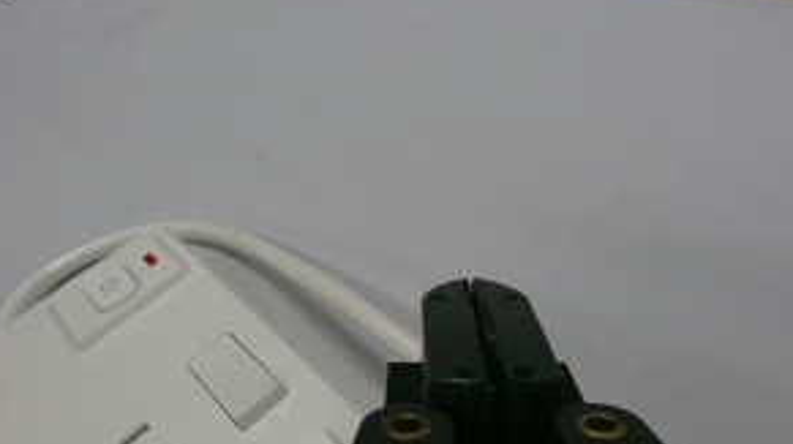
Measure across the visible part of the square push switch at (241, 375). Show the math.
Real size ~ 1.3 cm
Opposite edges: (216, 397), (258, 362)
Size in pixels = sqrt((258 - 216)**2 + (397 - 362)**2) = 55 px
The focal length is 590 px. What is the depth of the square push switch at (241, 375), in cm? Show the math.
Distance = focal length * real size / size in pixels = 590 * 1.3 / 55 = 13.9 cm
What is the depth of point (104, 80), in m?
0.33
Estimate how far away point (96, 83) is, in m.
0.33
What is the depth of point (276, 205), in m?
0.23
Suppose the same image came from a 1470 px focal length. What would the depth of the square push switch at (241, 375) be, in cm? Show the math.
Distance = focal length * real size / size in pixels = 1470 * 1.3 / 55 = 34.7 cm
